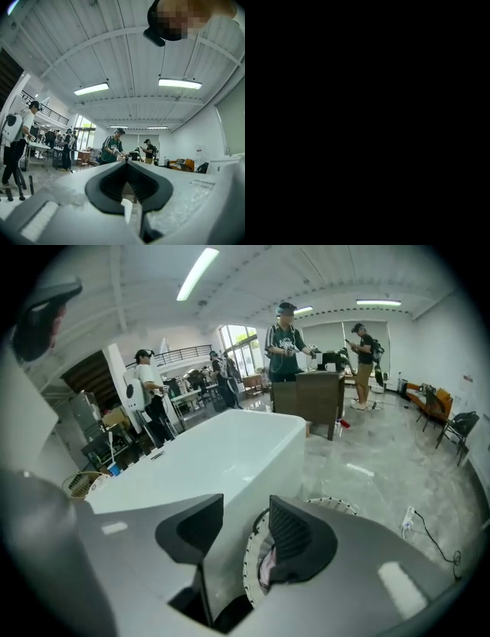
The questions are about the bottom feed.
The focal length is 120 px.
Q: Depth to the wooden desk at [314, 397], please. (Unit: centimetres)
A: about 113.5 cm
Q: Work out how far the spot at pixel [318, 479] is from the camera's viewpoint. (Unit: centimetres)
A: about 89.7 cm
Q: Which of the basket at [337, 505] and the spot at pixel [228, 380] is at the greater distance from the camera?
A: the spot at pixel [228, 380]
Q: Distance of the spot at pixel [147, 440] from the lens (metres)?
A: about 2.127 m
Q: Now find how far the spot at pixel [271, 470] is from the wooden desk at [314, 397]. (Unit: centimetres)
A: about 113.4 cm
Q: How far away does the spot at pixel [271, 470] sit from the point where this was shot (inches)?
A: about 15.9 in
